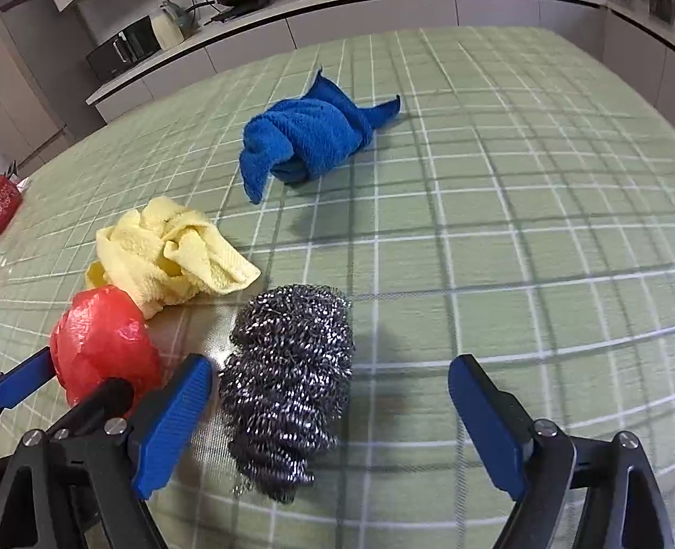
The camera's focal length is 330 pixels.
At which pixel can you see the steel wool scrubber, and how far away, in cm? Return JSON.
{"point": [287, 370], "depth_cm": 10.3}
Depth estimate for pixel (x=70, y=291), please. [cm] Return JSON.
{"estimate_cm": 22.0}
